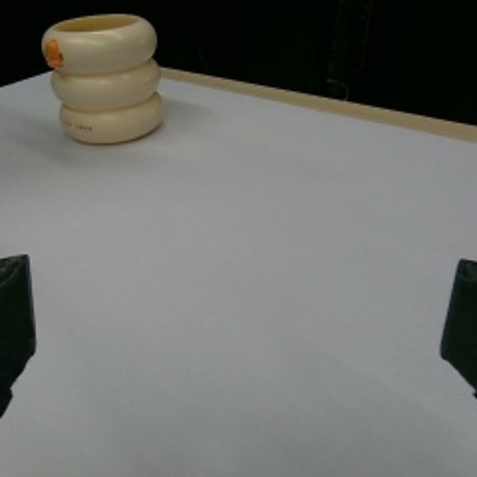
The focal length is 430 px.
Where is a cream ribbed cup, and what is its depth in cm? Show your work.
Pixel: (104, 82)
Edges: (52, 85), (159, 73)
Span in the image = √((159 − 52)² + (85 − 73)²) = 108 px
True span ≈ 9.7 cm
Distance from the camera = focal length × true span ÷ span in the image = 430 × 9.7 ÷ 108 = 38.6 cm
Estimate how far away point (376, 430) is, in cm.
17.2
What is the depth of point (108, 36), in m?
0.356
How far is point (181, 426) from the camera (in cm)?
17.9
